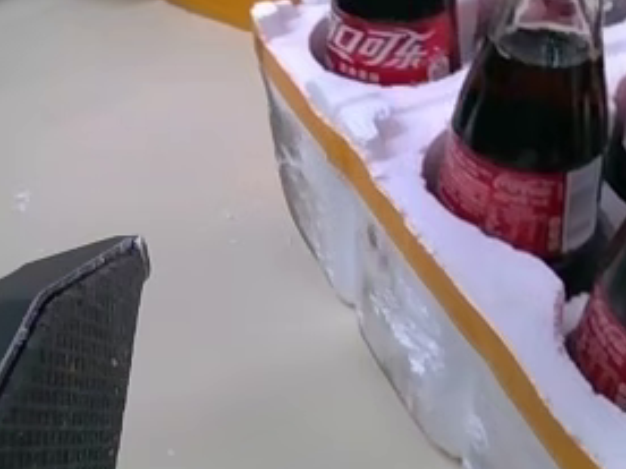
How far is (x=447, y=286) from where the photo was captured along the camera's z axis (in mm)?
258

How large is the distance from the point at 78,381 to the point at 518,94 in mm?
197

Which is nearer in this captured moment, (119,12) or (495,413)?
(495,413)

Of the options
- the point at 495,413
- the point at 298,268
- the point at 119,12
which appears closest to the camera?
the point at 495,413

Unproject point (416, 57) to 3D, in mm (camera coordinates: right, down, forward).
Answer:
(39, -66, 331)

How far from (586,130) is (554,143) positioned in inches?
0.41

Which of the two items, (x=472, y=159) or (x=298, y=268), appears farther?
(x=298, y=268)

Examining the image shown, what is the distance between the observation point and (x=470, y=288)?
25.0cm

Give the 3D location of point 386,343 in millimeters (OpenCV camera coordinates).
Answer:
(28, 41, 335)

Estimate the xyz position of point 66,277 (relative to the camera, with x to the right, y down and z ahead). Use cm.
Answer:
(-2.3, 0.4, 8.3)

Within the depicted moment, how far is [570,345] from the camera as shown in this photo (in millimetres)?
249

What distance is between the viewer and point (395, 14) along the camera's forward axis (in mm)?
323

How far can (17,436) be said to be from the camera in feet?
0.222

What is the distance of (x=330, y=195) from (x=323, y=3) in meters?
0.088

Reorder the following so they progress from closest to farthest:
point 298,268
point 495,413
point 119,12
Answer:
point 495,413, point 298,268, point 119,12

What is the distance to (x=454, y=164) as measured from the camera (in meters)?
0.276

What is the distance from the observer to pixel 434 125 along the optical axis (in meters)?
0.310

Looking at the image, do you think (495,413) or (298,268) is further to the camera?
(298,268)

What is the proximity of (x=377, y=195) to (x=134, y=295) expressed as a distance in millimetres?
195

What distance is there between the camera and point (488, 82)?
25.8cm

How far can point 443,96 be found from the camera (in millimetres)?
322

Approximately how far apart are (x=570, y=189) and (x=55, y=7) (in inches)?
16.17

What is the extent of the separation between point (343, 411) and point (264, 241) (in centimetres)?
10.0
